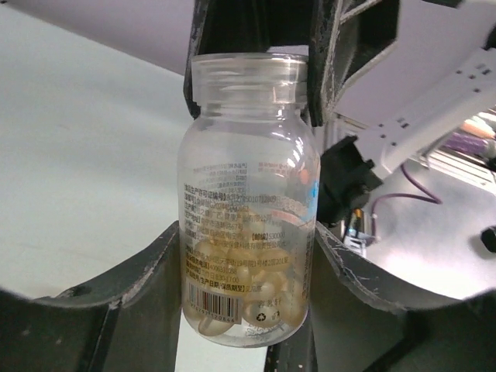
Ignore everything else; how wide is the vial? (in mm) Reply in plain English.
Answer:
Width-wise, the vial comes in at 45 millimetres.
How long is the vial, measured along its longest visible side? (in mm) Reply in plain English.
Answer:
A ruler laid along the vial would read about 92 millimetres.
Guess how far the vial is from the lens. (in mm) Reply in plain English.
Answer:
The distance between the lens and the vial is 99 millimetres.
